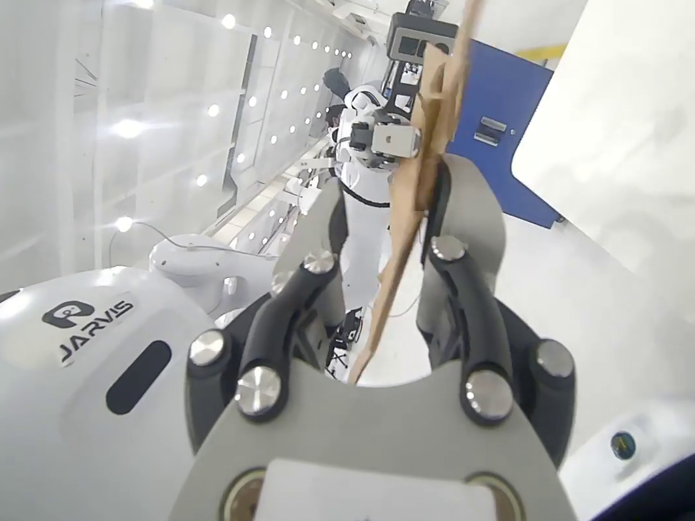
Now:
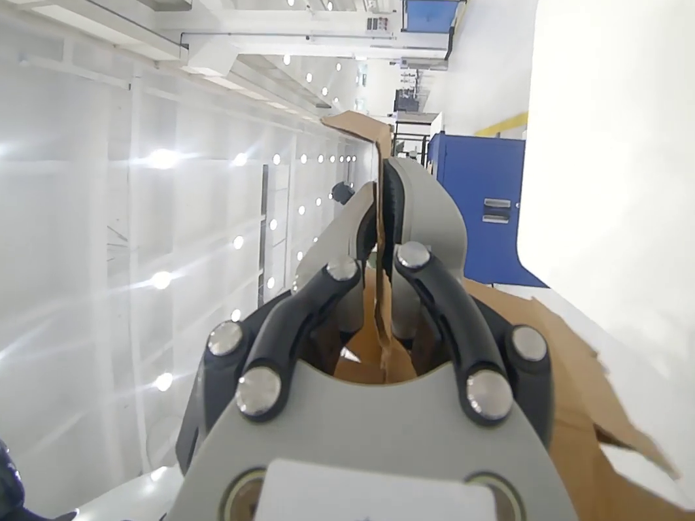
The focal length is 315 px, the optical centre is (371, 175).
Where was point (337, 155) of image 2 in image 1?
[332, 46]
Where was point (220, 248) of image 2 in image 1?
[193, 111]
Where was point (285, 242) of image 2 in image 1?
[261, 123]
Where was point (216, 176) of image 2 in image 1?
[200, 33]
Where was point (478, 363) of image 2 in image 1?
on the gripper
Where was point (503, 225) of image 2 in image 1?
[492, 147]
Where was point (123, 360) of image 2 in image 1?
[85, 199]
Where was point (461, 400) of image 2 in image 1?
on the gripper
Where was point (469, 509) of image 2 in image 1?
on the gripper
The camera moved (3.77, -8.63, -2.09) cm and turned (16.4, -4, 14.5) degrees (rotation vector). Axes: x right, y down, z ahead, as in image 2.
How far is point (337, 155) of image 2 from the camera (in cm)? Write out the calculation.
In image 1: (332, 46)
Lens distortion: small
Corrected for the turn = (332, 46) rotated by (-16.4, 4, -14.5) degrees = (338, 152)
Shift in y = 152 − 155 = -3 px, too small to triangulate
Depth ≈ 725.4 cm
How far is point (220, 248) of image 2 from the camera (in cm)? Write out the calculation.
In image 1: (193, 111)
Lens distortion: too large to triangulate
Depth ≈ 478.1 cm
